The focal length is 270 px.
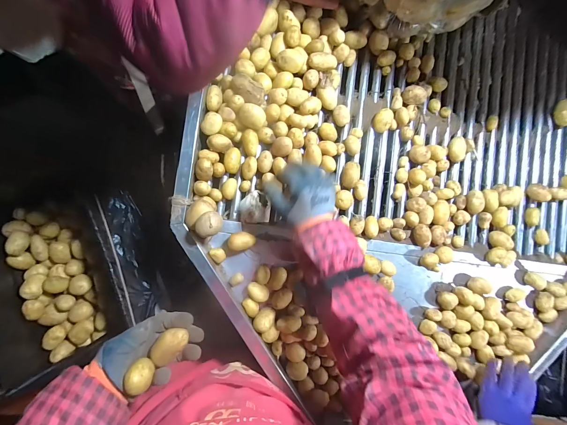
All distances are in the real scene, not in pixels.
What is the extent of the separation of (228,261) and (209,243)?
0.053 metres

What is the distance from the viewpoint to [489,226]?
2.060 feet

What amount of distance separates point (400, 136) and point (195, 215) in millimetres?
481

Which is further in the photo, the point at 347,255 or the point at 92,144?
the point at 92,144

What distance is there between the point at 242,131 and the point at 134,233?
414 millimetres

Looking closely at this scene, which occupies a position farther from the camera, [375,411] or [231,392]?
[231,392]

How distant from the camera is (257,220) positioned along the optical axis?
1.833 feet

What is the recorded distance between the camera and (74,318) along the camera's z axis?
654 millimetres

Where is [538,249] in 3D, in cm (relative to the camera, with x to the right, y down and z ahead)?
(62.3, 9.0, 64.9)

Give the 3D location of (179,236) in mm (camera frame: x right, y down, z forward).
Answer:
(-192, 44, 489)

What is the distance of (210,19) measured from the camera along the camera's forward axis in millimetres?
248

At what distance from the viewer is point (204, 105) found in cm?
51.9

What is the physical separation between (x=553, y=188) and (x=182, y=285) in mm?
1184

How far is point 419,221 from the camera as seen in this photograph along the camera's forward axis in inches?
23.32

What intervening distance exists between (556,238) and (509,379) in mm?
377

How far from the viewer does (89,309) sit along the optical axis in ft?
2.197

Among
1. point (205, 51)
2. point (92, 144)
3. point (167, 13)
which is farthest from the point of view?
point (92, 144)

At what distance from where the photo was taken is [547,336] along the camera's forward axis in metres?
0.610

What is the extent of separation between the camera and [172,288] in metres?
1.008

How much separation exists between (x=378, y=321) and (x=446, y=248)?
13.77 inches

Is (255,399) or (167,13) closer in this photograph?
(167,13)

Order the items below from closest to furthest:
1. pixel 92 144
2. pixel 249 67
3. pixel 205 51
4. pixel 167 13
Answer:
pixel 167 13 < pixel 205 51 < pixel 249 67 < pixel 92 144

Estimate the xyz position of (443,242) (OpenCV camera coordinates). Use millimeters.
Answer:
(359, 67, 595)
